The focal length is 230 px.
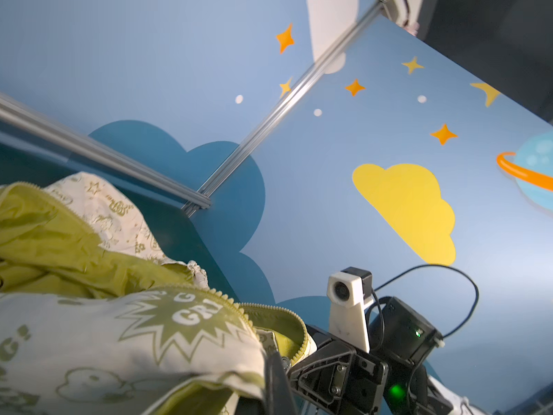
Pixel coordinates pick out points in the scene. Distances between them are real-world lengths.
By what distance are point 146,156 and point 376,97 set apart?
0.69 m

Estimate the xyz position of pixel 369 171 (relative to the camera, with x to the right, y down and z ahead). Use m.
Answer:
(0.276, -0.095, 0.721)

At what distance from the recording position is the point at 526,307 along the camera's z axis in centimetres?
57.7

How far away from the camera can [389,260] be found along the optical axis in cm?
66.1

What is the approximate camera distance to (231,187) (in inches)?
32.63

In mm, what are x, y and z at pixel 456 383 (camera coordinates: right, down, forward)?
(450, 411, 573)

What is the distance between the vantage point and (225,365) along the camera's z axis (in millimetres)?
75

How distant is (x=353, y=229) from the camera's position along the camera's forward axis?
700 millimetres

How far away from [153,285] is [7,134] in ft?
1.22

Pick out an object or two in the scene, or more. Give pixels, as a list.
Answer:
- jacket (44, 323)

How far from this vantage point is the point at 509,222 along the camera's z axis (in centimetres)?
62.0

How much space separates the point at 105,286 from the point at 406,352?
1.441ft

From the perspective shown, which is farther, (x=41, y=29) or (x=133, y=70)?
(x=133, y=70)

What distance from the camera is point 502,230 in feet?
2.03

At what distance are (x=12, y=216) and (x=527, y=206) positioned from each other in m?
0.99

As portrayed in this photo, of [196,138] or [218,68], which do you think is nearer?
[218,68]

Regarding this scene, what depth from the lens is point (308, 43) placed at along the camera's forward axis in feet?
2.38

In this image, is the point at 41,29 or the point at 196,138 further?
the point at 196,138
